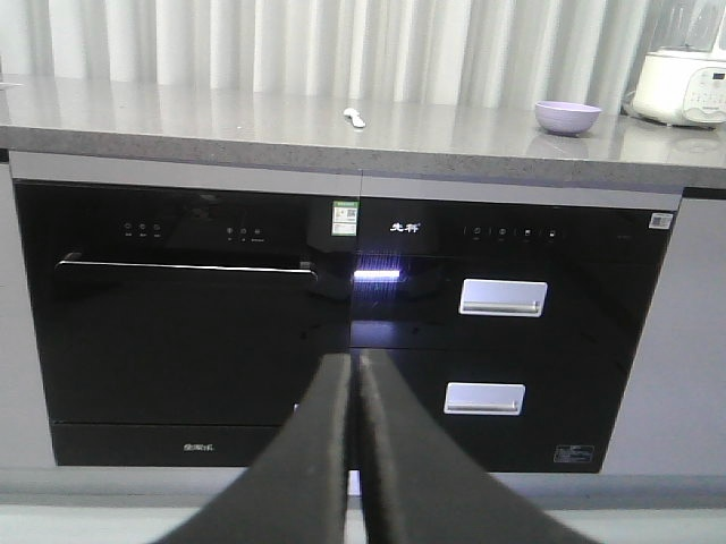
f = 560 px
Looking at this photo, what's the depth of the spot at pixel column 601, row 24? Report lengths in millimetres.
Roughly 1490 millimetres
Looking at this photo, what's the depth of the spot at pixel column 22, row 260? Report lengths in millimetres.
Roughly 986 millimetres
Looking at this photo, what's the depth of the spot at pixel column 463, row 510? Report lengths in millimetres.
Roughly 64 millimetres
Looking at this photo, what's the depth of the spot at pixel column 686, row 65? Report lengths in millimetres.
Roughly 1352 millimetres
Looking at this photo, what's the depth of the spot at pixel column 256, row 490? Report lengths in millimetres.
Roughly 71 millimetres
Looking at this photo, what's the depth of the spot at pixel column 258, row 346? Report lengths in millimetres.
Roughly 1089 millimetres
